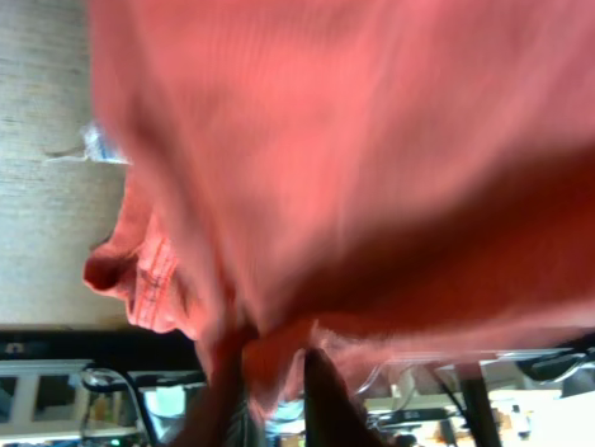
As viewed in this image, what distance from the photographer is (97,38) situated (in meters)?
0.086

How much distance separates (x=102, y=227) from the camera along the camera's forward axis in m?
0.163

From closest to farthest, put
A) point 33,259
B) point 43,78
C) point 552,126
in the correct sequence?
point 43,78 < point 552,126 < point 33,259

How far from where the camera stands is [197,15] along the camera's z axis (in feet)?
0.270

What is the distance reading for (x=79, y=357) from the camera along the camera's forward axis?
291mm

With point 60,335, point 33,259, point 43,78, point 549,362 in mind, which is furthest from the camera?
point 549,362

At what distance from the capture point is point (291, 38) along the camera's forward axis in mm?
87

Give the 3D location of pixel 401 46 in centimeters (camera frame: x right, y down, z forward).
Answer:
(2.3, -4.0, 9.3)

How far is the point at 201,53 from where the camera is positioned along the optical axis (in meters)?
0.088

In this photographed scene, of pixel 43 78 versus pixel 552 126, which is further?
pixel 552 126

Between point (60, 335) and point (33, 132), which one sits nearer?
point (33, 132)

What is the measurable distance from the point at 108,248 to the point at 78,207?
26 mm

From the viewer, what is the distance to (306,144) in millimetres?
109

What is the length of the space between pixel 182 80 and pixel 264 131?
23mm

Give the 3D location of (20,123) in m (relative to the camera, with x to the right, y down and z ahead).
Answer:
(-0.075, -0.027, 0.108)

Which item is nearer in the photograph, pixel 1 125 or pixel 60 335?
pixel 1 125

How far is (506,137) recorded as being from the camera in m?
0.119

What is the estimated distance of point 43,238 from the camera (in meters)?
0.166

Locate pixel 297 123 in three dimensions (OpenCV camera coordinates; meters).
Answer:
(0.000, -0.025, 0.104)

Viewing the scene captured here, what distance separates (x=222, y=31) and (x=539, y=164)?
0.102 m

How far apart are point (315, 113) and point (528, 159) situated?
0.069 metres

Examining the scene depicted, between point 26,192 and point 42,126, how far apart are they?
0.126ft

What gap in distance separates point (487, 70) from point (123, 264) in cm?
14.7
